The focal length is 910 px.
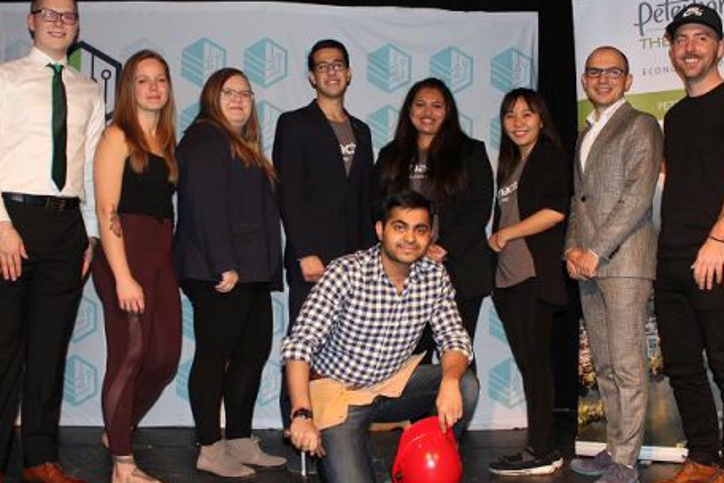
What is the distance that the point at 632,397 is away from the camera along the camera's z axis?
3.52 meters

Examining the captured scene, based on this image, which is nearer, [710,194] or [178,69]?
[710,194]

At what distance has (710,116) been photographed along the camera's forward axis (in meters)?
3.31

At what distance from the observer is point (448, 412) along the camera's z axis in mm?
3091

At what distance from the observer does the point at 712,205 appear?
3.33m

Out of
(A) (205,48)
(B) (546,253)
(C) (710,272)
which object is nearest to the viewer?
(C) (710,272)

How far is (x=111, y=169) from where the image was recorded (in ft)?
11.0

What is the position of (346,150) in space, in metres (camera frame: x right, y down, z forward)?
(-0.07, -0.41, 4.12)

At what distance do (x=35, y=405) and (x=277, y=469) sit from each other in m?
1.05

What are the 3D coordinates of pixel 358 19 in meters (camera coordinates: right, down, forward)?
(-0.02, -1.23, 5.05)

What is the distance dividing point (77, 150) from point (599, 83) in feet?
6.69

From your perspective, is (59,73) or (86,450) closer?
(59,73)

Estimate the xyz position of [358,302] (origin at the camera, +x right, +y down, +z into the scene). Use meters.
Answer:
(-0.01, 0.21, 3.18)

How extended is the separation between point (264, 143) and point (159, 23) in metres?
0.87

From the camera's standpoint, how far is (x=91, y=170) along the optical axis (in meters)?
3.43

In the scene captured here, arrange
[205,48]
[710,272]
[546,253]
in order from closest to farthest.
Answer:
[710,272], [546,253], [205,48]

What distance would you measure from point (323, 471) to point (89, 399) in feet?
7.10

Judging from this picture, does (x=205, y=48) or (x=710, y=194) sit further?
(x=205, y=48)

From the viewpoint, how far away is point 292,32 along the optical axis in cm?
501

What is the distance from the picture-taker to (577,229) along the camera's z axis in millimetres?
3778

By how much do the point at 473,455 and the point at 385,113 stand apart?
6.39 ft

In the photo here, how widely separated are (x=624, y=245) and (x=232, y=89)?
169 centimetres

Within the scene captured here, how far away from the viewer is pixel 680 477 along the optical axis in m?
3.48
